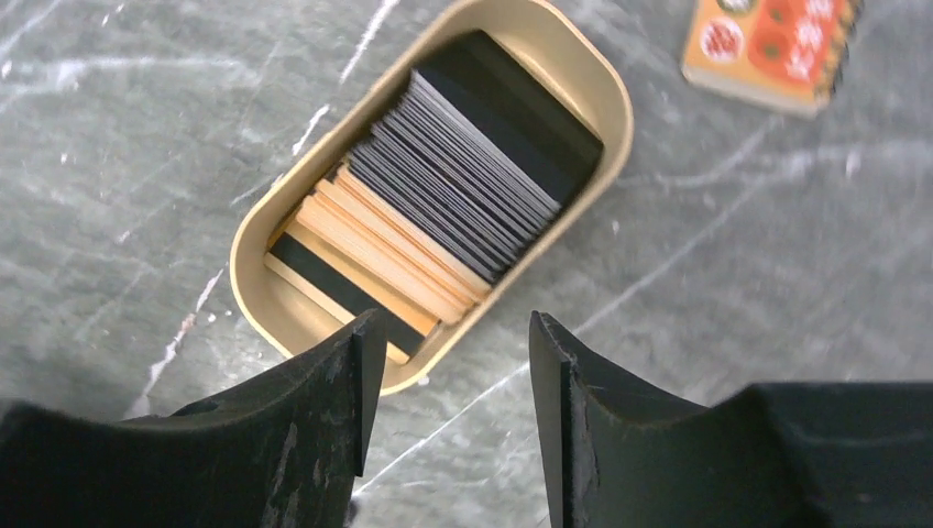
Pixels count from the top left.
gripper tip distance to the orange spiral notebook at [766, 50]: 22.8 centimeters.
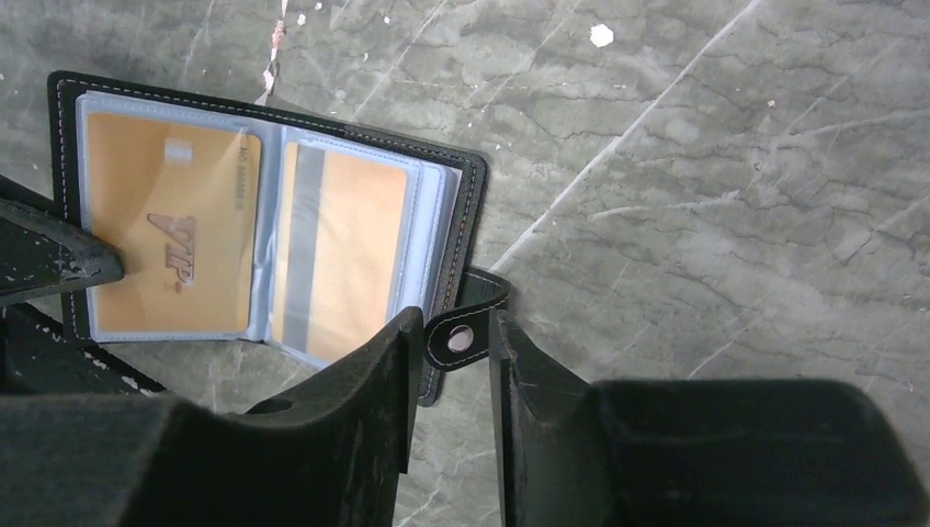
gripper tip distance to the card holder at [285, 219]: 8.8 centimeters.
